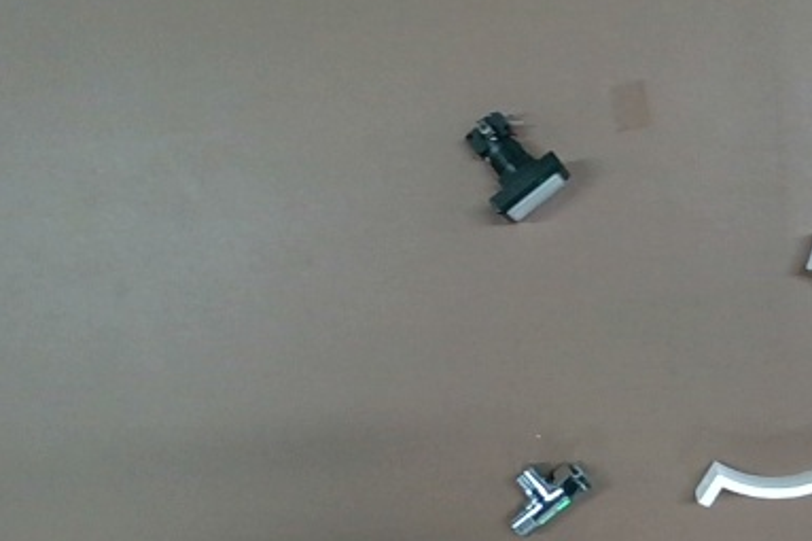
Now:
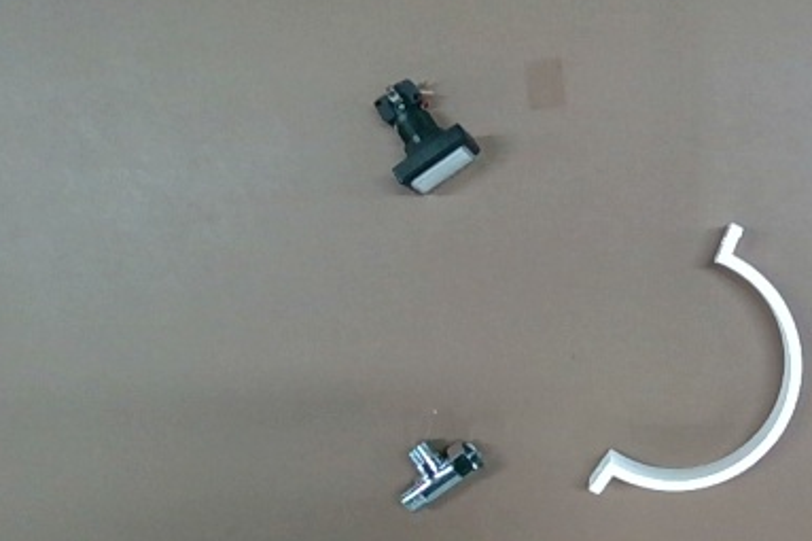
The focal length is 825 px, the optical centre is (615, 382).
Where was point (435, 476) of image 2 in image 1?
[545, 500]
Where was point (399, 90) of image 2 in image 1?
[490, 122]
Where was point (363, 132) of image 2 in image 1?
[455, 166]
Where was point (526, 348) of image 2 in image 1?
[626, 367]
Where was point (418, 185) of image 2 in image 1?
[513, 214]
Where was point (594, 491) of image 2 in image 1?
[704, 503]
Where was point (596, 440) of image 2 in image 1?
[700, 453]
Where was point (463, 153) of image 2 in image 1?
[556, 180]
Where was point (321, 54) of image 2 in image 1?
[409, 93]
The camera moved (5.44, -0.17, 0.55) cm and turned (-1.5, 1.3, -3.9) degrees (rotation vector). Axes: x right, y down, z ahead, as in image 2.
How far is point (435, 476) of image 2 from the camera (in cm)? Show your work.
Same point in image 1: (545, 500)
Lens distortion: small
With the camera's turn undone = (545, 500) rotated by (1.5, -1.3, 3.9) degrees = (519, 473)
Parallax in x = 519 - 435 = 84 px
Pixels from centre = 519 - 615 = -96 px
Depth = (focal length * move right - pixels from centre * move ahead) / parallax = (825 * 5.44 - (-96) * 0.55) / 84 = (4488 - (-52.8)) / 84 = 4540.8 / 84 = 54.1 cm
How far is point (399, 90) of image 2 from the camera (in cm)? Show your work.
Same point in image 1: (490, 122)
Lens distortion: small
With the camera's turn undone = (490, 122) rotated by (1.5, -1.3, 3.9) degrees = (489, 88)
Parallax in x = 489 - 399 = 90 px
Pixels from centre = 489 - 615 = -126 px
Depth = (focal length * move right - pixels from centre * move ahead) / parallax = (825 * 5.44 - (-126) * 0.55) / 90 = (4488 - (-69.3)) / 90 = 4557.3 / 90 = 50.6 cm
